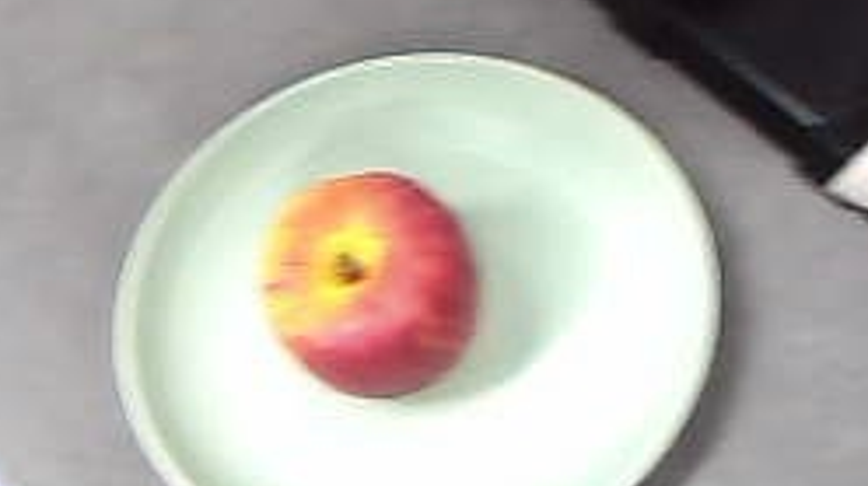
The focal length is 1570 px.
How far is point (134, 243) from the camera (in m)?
0.588
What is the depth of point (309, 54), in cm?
60.9
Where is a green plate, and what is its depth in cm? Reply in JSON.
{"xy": [449, 480], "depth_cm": 51.9}
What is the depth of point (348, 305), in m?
0.490
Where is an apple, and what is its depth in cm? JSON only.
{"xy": [365, 260], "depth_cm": 49.4}
